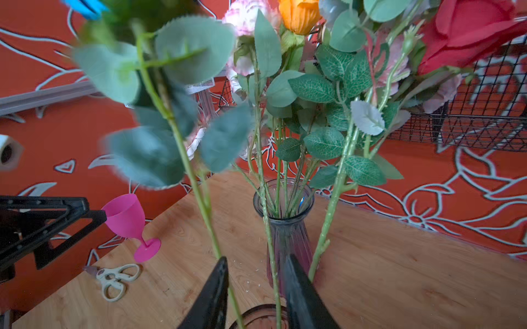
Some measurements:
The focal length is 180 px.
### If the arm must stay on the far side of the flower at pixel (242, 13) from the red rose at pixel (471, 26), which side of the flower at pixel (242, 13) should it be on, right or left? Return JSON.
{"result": "left"}

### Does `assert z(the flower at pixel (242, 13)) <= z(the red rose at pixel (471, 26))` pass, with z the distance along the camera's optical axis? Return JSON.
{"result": "no"}

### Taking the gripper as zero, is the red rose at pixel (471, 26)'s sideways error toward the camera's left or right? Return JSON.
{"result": "right"}

